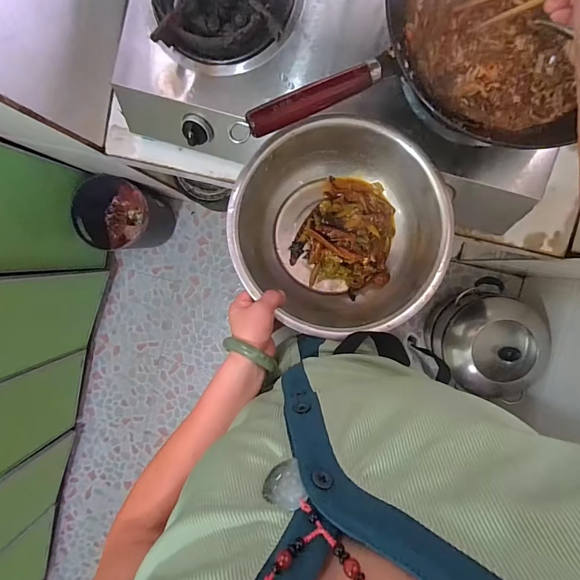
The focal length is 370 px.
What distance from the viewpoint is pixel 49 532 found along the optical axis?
1.28 m

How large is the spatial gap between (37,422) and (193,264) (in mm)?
680

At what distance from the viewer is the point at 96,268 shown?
1.24 metres

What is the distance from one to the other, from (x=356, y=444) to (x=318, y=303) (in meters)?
0.33

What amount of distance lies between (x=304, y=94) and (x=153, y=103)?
356mm

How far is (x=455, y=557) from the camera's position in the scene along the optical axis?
0.17 metres

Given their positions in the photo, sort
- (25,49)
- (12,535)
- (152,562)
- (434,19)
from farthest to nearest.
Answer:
(12,535), (25,49), (434,19), (152,562)

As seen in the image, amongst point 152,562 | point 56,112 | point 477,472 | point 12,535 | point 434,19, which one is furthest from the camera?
point 12,535

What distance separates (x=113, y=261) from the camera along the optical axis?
1.29 metres

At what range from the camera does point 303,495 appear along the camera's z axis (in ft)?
0.69

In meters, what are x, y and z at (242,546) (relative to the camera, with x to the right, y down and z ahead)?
(-0.026, 0.139, 0.201)

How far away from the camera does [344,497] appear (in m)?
0.21

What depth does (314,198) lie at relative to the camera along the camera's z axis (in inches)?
22.42

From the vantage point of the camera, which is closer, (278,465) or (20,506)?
(278,465)

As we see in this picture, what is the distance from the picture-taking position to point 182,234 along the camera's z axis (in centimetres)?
131.4

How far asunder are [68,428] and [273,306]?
1172 mm

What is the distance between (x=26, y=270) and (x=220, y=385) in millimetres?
849

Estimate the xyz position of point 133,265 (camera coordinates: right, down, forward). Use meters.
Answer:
(-0.557, -0.088, 1.316)

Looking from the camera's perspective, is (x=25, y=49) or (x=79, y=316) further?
(x=79, y=316)

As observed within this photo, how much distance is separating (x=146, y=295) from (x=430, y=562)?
130.5 cm

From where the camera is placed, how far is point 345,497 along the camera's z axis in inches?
8.09

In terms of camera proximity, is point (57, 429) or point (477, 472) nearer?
point (477, 472)

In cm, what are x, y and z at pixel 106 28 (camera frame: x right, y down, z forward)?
(-32.9, -46.9, 66.3)
